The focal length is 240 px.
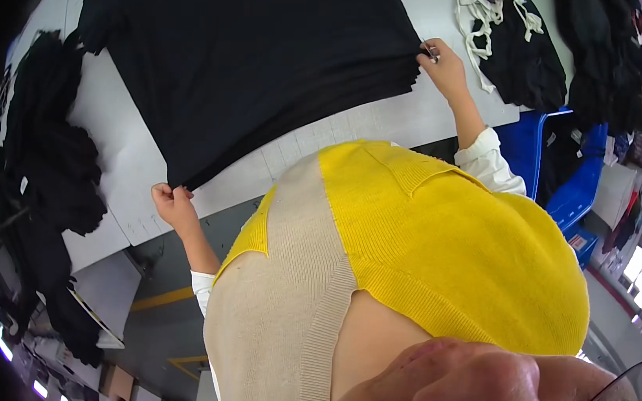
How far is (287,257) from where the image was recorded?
0.21 meters

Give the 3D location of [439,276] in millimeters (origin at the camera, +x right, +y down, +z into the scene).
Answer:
(87, 56, 158)

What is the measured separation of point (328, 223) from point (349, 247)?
32 millimetres

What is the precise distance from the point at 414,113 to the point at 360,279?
43.5 centimetres

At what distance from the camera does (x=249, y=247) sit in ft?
0.74

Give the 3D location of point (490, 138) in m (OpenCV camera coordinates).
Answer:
(0.279, -0.106, 0.320)

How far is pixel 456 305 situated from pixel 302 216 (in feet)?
0.52

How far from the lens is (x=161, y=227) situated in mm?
530

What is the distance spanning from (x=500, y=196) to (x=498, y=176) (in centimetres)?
17.3

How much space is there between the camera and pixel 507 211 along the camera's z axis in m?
0.16

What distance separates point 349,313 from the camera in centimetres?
16.0

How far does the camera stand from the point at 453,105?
34.2cm

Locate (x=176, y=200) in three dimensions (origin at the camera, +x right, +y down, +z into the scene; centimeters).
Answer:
(-24.1, -0.2, 35.2)

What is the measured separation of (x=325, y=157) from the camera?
0.31 m

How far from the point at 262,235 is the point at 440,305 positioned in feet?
0.56

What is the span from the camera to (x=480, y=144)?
1.050 feet

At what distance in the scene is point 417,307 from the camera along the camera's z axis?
145 mm

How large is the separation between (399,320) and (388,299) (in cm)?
1.7
